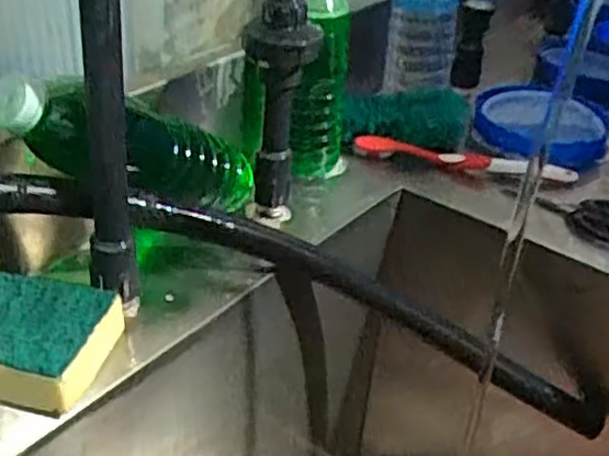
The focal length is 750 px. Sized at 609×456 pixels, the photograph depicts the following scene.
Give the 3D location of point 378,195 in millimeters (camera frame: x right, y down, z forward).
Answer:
(60, -26, 615)

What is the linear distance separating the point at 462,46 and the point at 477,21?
29 mm

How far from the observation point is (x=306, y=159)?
60.9 cm

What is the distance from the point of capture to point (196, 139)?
1.670 feet

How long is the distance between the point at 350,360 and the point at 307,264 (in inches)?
6.98

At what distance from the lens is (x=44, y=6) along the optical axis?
1.517ft

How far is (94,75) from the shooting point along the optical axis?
16.02 inches

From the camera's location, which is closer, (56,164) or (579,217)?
(56,164)

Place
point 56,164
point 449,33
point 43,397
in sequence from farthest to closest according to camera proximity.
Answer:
point 449,33 → point 56,164 → point 43,397

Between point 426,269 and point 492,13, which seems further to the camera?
point 492,13

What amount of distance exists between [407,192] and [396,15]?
16.9cm

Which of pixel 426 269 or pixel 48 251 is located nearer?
pixel 48 251

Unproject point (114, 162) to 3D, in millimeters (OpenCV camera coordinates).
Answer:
(-113, -39, 442)

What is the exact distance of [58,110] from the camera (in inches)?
16.10

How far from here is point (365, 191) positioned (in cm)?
61.7

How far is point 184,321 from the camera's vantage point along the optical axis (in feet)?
1.573

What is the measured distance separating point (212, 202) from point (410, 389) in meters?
0.421

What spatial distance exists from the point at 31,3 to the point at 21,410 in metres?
0.246

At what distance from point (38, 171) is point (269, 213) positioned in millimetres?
181

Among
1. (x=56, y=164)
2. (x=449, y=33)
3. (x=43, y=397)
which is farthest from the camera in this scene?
(x=449, y=33)

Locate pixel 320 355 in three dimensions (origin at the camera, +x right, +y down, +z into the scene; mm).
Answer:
(14, 112, 662)

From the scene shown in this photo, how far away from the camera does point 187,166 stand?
0.505m

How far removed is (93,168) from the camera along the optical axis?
0.434 m
